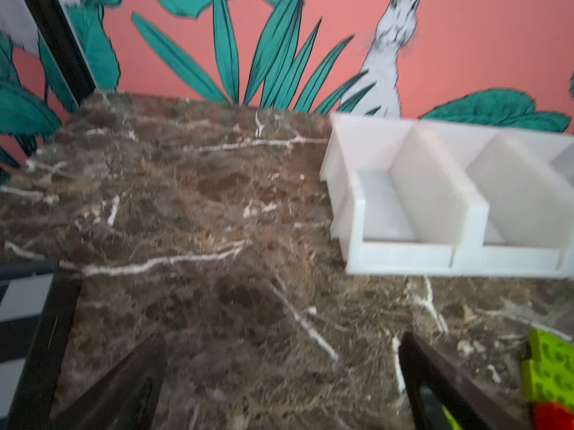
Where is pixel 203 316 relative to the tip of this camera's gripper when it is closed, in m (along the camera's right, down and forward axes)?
(-0.072, 0.036, 0.121)

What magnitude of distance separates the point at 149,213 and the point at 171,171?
6.8 cm

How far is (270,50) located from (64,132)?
336mm

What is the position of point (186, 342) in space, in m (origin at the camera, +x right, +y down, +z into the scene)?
(-0.084, 0.099, 0.202)

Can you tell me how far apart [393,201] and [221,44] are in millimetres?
365

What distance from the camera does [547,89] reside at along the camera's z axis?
1.584 feet

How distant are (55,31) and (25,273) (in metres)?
0.381

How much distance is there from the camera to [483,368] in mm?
224

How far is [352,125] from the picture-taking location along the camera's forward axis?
308 mm

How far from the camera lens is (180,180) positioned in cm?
30.7

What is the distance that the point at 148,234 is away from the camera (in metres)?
0.256

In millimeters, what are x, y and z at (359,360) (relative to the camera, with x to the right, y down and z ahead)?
(62, 117, 213)

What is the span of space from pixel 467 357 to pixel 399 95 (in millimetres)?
428

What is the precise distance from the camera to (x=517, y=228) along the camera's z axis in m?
0.302

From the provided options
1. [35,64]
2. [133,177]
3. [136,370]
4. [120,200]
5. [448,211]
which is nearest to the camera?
[136,370]

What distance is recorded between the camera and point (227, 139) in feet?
1.214

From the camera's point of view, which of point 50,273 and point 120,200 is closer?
point 50,273

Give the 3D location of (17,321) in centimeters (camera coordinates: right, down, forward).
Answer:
(-18.5, 6.9, 16.2)

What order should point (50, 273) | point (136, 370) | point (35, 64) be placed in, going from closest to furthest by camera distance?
point (136, 370), point (50, 273), point (35, 64)

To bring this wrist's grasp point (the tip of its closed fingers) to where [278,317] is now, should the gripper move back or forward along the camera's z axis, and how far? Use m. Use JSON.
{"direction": "forward", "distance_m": 0.129}

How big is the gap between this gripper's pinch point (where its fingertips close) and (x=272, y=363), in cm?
12.6

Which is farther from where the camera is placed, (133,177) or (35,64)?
(35,64)

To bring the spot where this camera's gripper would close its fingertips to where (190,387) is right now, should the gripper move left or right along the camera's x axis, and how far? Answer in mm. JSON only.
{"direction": "left", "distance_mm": 70}

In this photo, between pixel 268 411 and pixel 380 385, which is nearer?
pixel 268 411

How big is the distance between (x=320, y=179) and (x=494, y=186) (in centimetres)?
23.3

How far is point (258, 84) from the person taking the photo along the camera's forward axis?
0.448m

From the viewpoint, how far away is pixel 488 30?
407mm
